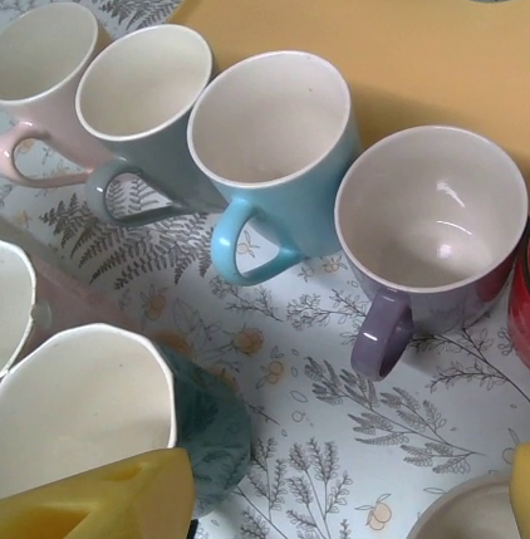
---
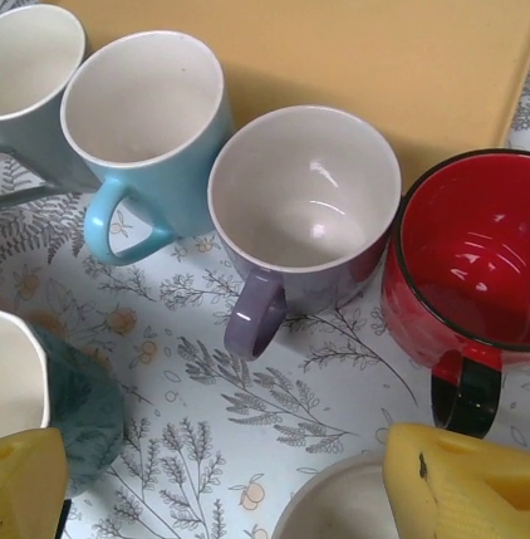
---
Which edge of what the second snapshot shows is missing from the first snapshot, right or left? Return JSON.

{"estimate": "right"}

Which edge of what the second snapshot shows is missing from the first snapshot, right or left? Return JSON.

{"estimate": "right"}

